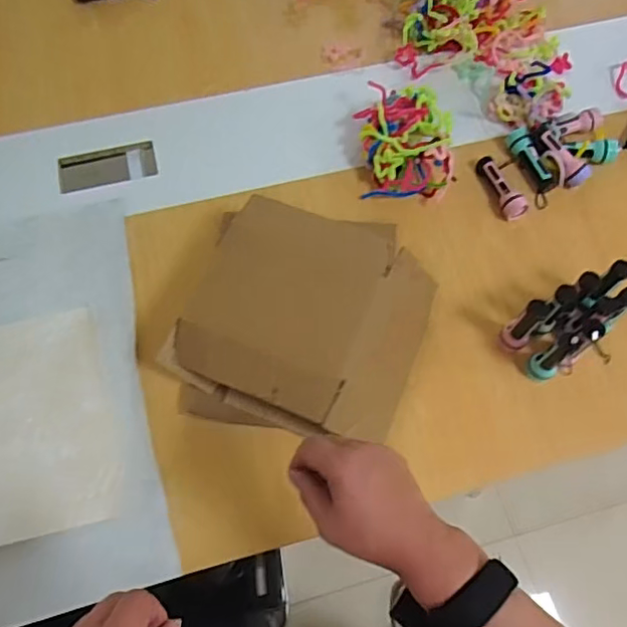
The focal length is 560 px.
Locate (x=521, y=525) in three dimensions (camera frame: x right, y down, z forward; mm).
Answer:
(505, 512, 1364)

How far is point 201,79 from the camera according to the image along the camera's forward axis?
1.007 metres

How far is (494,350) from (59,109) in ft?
2.681

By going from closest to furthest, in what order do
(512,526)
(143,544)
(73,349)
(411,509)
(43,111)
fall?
(411,509) < (143,544) < (73,349) < (43,111) < (512,526)

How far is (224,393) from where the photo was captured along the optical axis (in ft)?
2.308

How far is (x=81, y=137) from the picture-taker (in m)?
0.878

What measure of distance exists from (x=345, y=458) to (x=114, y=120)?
2.298 feet

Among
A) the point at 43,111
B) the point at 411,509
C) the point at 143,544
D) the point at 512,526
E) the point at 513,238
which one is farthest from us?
the point at 512,526

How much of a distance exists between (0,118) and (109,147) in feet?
0.717

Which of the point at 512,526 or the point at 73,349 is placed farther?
the point at 512,526

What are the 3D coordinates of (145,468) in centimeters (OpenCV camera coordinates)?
(-20.5, 18.9, 68.7)

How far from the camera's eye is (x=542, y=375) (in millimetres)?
718

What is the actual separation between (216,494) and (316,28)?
32.17 inches

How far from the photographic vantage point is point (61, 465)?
2.257ft

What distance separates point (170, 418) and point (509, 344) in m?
0.450

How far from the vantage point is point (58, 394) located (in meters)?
0.723

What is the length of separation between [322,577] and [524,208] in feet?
3.010

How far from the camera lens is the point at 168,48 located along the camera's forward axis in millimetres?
1026

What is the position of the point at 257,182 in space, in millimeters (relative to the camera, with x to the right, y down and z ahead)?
(-88, -207, 892)

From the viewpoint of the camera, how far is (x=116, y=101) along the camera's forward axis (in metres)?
0.989

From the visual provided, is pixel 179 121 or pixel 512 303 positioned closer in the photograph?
pixel 512 303

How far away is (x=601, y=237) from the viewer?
2.735 feet

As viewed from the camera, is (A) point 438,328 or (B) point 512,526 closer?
(A) point 438,328
